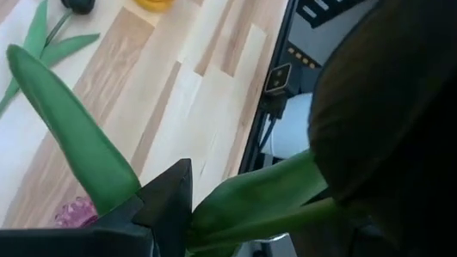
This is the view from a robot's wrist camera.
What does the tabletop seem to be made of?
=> Light and brown wood
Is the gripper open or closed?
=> I can't tell for sure, because the gripper is dark and partly hidden by the green leaves.
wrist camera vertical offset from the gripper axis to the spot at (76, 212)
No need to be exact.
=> down 5 inches
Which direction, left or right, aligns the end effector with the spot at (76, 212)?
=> left
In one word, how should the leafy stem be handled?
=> Gently
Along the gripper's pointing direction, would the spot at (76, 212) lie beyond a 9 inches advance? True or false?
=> false
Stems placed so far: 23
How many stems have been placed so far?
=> 23 stems
